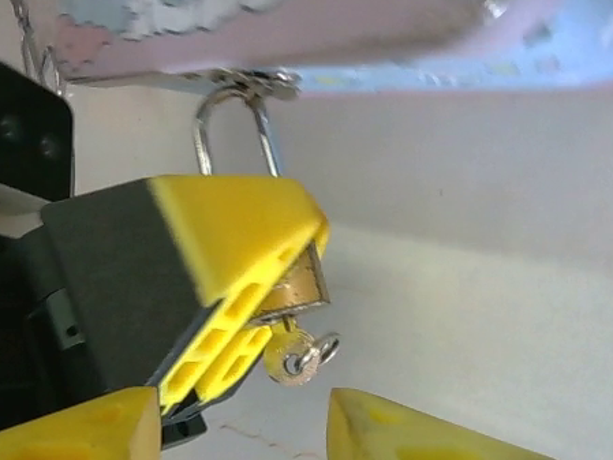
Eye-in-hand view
Q: Range to the key near (299,356)? Report lengths in centimetres.
A: 14 cm.
Q: Relative to the TCP, is the key near (299,356) off to the right? Write 1 for yes and 0 for no.
A: 1
